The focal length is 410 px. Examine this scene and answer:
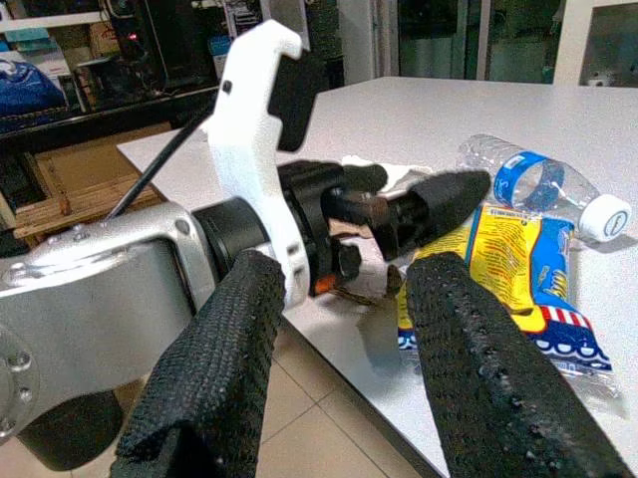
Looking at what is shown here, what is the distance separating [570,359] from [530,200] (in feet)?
0.518

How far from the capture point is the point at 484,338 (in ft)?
0.216

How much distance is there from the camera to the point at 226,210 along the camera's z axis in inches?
6.43

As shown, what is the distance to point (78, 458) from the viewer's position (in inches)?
36.15

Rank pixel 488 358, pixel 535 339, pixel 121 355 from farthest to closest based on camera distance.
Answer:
pixel 535 339 → pixel 121 355 → pixel 488 358

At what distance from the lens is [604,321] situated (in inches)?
8.78

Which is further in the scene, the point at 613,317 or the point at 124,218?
the point at 613,317

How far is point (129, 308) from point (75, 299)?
0.054ft

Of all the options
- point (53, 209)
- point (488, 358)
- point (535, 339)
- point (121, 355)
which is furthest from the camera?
point (53, 209)

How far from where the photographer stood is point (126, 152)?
2.214 feet

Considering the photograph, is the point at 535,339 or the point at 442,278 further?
the point at 535,339

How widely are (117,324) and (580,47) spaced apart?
1.181 m

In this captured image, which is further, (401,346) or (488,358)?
(401,346)

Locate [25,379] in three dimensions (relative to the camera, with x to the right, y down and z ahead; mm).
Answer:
(-95, 47, 130)

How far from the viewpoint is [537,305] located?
212 millimetres

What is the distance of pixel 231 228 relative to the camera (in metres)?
0.157

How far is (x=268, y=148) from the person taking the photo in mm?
154

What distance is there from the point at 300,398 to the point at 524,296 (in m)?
0.903

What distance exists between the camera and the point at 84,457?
3.033 ft

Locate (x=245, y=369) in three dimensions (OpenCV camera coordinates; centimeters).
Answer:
(-1.2, 2.2, 6.6)

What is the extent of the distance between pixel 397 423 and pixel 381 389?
1.9 centimetres

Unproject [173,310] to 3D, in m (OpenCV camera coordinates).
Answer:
(-0.053, 0.028, 0.148)

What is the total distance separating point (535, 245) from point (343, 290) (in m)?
0.126
